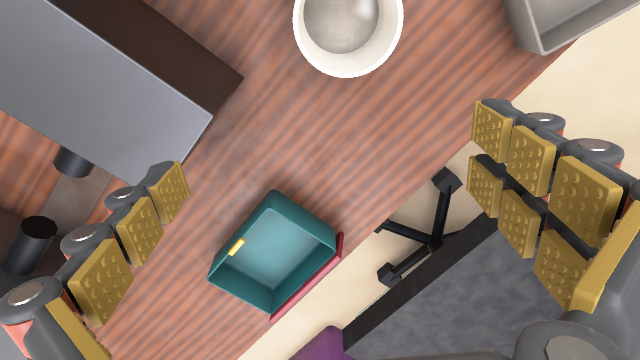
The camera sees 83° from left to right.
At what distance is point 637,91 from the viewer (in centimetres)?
119.0

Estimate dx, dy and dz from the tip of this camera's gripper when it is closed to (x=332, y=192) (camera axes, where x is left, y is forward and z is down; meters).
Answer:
(-0.014, 0.311, 0.025)

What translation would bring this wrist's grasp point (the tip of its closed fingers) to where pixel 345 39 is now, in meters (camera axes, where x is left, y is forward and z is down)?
(-0.025, 0.215, -0.141)

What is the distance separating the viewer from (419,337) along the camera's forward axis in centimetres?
100.2

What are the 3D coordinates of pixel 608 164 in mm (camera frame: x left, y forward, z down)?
(-78, 98, -4)

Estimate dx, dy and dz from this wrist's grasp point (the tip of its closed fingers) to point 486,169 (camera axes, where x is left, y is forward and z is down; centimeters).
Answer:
(-6.9, -1.5, 0.4)

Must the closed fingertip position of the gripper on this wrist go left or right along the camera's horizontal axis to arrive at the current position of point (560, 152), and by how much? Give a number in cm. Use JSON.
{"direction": "right", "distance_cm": 7.2}

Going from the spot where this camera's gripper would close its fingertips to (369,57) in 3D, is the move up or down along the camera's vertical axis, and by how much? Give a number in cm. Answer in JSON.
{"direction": "up", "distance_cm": 10.5}

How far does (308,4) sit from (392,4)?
0.101 m

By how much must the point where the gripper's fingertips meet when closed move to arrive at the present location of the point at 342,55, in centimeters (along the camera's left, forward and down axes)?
(-2.1, 21.5, -12.4)

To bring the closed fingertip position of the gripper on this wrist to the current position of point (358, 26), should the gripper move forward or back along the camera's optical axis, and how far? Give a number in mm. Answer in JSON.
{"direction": "forward", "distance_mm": 210}

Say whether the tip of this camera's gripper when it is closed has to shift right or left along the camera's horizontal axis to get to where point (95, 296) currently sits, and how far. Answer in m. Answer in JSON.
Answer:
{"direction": "left", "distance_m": 0.066}

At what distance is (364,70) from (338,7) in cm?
10.2

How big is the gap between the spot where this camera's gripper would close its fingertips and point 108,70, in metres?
0.200

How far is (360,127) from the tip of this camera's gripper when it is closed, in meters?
0.278

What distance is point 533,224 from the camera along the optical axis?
0.123 meters

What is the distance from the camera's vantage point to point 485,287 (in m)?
0.916

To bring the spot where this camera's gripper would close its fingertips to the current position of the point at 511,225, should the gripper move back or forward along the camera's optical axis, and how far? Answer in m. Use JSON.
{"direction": "back", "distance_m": 0.033}

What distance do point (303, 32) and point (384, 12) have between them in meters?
0.080

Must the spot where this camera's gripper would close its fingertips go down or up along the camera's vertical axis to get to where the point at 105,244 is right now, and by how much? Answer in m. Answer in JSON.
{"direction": "down", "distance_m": 0.029}
